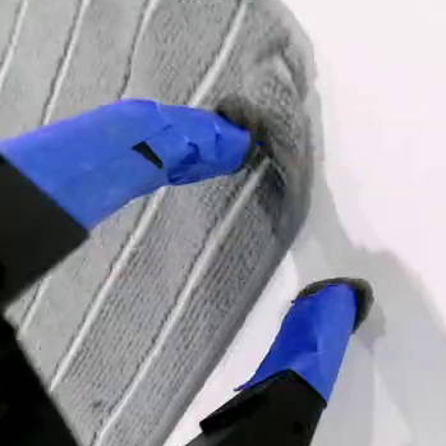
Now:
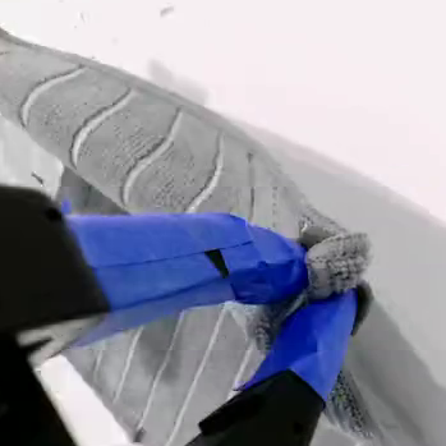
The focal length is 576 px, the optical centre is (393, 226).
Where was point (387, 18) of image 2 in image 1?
out of view
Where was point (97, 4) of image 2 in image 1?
out of view
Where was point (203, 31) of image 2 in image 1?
out of view
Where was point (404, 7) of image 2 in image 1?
out of view
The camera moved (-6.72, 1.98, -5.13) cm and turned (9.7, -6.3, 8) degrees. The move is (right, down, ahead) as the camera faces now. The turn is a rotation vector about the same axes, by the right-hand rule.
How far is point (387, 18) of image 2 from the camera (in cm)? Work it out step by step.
In image 1: out of view, so can't triangulate
Depth by eye: about 24.2 cm
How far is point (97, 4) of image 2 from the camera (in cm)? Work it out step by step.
In image 1: out of view, so can't triangulate
Depth by eye: about 35.2 cm
